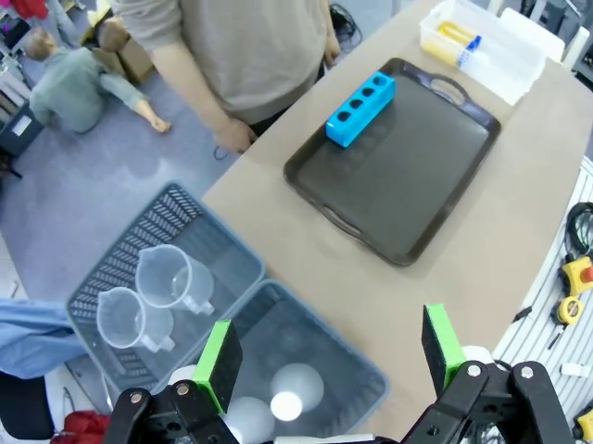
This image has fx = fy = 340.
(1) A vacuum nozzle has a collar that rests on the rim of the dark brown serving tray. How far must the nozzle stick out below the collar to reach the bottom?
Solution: 2.4 centimetres
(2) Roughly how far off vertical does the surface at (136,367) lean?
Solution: 2 degrees
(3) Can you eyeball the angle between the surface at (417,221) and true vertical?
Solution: 90 degrees
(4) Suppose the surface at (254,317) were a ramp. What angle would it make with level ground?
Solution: 85 degrees
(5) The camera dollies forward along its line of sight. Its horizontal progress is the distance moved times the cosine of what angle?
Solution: 71 degrees
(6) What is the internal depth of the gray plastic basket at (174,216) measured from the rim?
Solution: 11.5 centimetres
